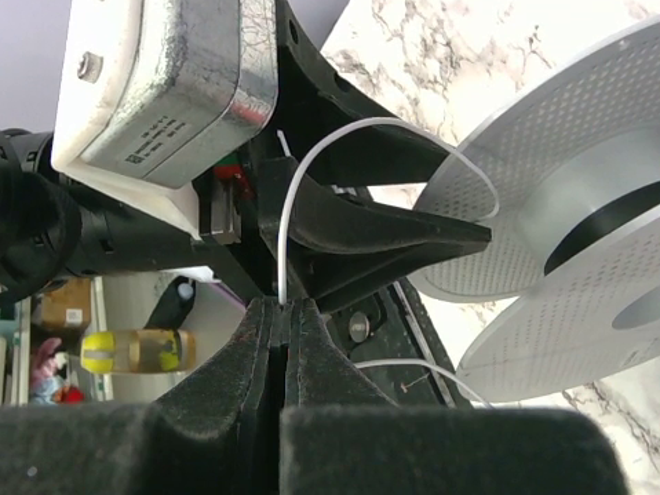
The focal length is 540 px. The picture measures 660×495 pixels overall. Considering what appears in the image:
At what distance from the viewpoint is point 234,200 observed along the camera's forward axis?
16.0cm

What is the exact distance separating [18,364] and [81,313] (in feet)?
1.069

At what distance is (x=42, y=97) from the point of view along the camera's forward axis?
0.636 metres

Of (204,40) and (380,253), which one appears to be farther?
(380,253)

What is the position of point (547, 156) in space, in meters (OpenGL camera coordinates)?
(0.091, 0.038, -0.227)

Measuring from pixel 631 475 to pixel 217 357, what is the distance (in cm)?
34.0

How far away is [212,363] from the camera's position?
3.69 inches

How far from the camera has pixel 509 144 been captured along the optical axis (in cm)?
21.3

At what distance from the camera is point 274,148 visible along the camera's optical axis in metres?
0.187

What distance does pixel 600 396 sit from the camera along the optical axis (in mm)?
359

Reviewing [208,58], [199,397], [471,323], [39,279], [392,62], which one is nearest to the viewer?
[199,397]

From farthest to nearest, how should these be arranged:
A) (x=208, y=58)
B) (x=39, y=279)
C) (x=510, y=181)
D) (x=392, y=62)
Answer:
(x=392, y=62)
(x=510, y=181)
(x=39, y=279)
(x=208, y=58)

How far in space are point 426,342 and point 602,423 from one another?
163mm

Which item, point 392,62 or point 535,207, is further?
point 392,62

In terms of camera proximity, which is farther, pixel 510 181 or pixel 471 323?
pixel 471 323

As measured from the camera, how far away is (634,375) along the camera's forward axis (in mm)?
343

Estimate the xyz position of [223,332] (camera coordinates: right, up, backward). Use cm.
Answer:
(-16.2, -13.0, -82.0)

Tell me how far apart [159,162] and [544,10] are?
0.385m

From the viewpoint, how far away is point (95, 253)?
18.8cm

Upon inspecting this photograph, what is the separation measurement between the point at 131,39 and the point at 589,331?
211 mm

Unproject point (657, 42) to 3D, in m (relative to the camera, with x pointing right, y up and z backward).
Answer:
(0.116, 0.073, -0.193)

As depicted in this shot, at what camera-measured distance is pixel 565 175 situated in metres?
0.236

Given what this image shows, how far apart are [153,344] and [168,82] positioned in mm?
813
